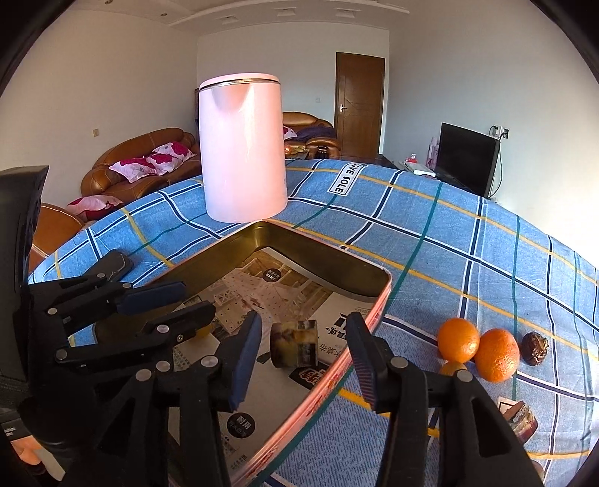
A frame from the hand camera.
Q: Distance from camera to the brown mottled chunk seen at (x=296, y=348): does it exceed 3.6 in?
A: yes
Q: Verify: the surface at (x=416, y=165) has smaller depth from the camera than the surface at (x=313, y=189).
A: no
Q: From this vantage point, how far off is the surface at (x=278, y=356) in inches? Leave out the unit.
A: 5.5
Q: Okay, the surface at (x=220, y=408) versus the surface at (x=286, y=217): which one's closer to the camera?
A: surface at (x=220, y=408)
